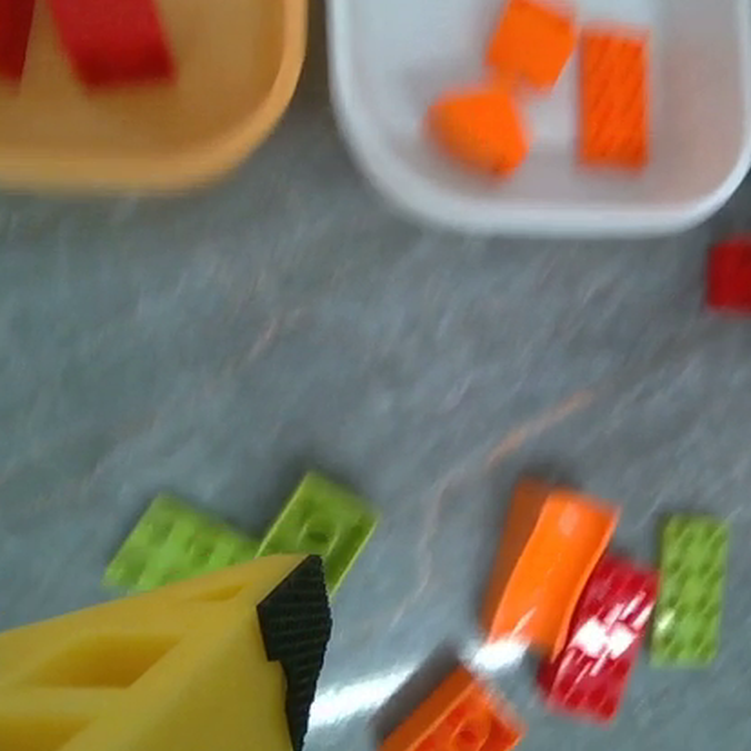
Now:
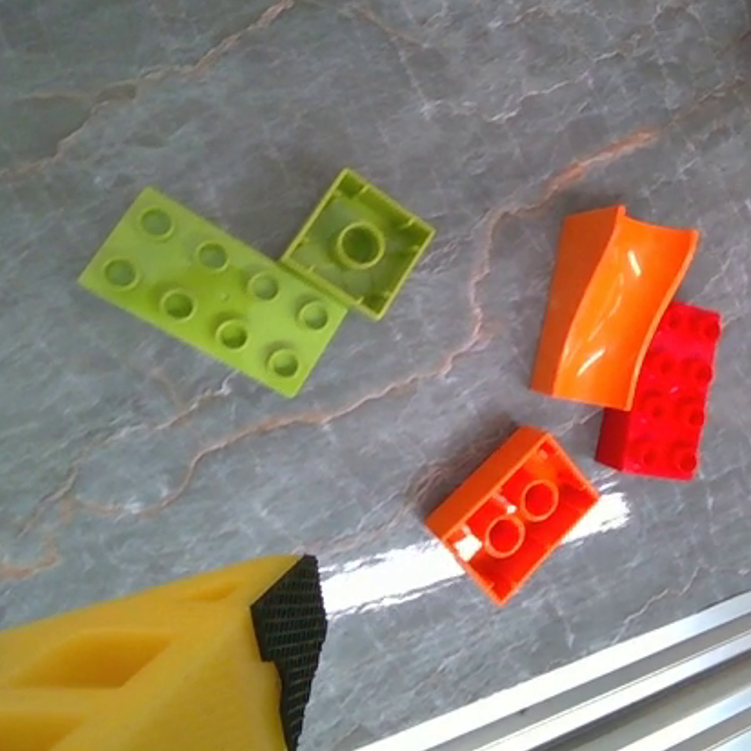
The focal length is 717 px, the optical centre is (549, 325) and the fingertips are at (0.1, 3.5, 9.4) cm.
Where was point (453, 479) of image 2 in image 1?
[400, 712]
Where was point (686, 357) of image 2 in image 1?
[612, 603]
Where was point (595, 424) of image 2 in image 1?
[534, 659]
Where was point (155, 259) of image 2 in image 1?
[161, 555]
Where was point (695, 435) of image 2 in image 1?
[619, 678]
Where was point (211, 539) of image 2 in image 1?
out of view
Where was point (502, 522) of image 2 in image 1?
out of view
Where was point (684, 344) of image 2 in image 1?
[610, 592]
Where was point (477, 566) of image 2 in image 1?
out of view
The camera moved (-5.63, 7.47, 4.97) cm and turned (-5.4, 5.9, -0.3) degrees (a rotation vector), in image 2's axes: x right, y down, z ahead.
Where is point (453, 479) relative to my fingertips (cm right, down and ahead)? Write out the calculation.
Match in image 1: (400, 712)
Lens distortion: small
With the camera's turn undone = (400, 712) rotated by (5.4, -5.9, 0.3) degrees = (328, 637)
Shift in y = 637 - 479 = 158 px
Pixels from centre = 637 - 325 = 312 px
Depth = (focal length × move down - pixels from centre × move ahead) / shift = (717 × 7.47 - 312 × 4.97) / 158 = (5355.99 - 1550.64) / 158 = 3805.35 / 158 = 24.1 cm
Right of the camera = (x - centre x) × depth / focal length = (453 - 549) × 24.1 / 717 = -3.2 cm
Down from the camera = (y - centre y) × depth / focal length = (479 - 325) × 24.1 / 717 = 5.2 cm
Offset = (right, down, depth) - fingertips = (-3.2, 5.2, 24.1) - (0.1, 3.5, 9.4) = (-3.3, 1.7, 14.7) cm
Between the fingers? no
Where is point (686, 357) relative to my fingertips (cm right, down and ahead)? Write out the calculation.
Match in image 1: (612, 603)
Lens distortion: small
With the camera's turn undone = (612, 603) rotated by (5.4, -5.9, 0.3) degrees = (536, 527)
Shift in y = 527 - 357 = 170 px
Pixels from centre = 527 - 325 = 202 px
Depth = (focal length × move down - pixels from centre × move ahead) / shift = (717 × 7.47 - 202 × 4.97) / 170 = (5355.99 - 1003.94) / 170 = 4352.05 / 170 = 25.6 cm
Right of the camera = (x - centre x) × depth / focal length = (686 - 549) × 25.6 / 717 = 4.9 cm
Down from the camera = (y - centre y) × depth / focal length = (357 - 325) × 25.6 / 717 = 1.1 cm
Offset = (right, down, depth) - fingertips = (4.9, 1.1, 25.6) - (0.1, 3.5, 9.4) = (4.8, -2.4, 16.2) cm
Between the fingers? no
